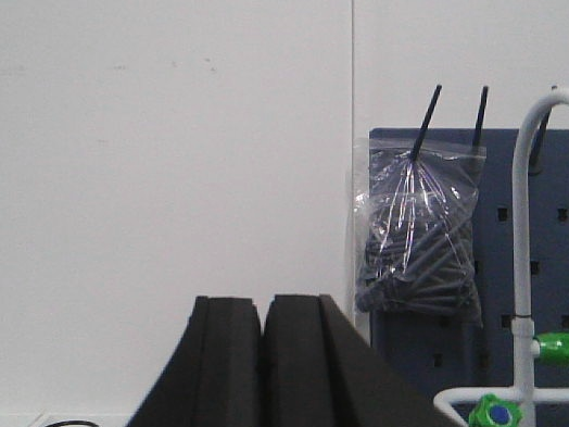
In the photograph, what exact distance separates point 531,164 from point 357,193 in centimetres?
26.3

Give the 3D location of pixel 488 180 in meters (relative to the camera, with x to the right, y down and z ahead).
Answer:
(0.307, -0.050, 0.833)

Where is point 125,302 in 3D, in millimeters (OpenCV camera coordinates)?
(-244, 137, 827)

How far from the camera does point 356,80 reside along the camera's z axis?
0.856 metres

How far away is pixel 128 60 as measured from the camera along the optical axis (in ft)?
2.735

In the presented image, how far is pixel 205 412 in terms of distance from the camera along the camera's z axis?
78 millimetres

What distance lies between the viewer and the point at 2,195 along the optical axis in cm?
81.9

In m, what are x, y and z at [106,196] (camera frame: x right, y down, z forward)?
(-0.276, -0.027, 0.829)

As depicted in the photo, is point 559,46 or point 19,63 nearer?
point 19,63

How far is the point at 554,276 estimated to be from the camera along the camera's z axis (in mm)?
839

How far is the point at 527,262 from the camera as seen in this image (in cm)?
69.6

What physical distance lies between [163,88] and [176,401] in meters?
0.808

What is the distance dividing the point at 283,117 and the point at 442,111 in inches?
9.90

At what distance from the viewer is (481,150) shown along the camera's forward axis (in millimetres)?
825

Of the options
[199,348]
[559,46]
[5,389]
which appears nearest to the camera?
[199,348]

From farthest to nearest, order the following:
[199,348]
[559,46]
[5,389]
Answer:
[559,46], [5,389], [199,348]

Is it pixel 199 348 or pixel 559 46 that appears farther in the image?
pixel 559 46

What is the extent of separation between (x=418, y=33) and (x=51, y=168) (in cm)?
61.6

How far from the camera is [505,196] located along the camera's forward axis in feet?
2.748

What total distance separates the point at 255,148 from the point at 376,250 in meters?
0.245

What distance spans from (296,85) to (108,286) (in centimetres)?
43.1

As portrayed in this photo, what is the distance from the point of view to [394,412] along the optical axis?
0.076 meters
